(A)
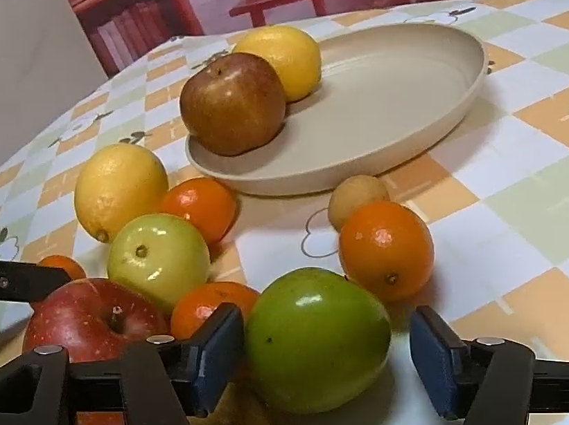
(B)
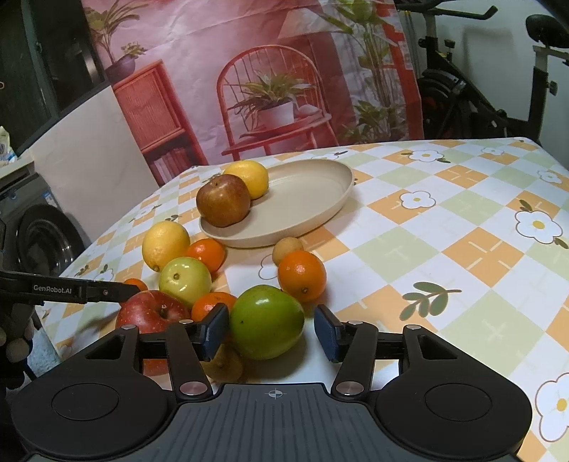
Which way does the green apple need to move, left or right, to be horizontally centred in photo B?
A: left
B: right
B: right

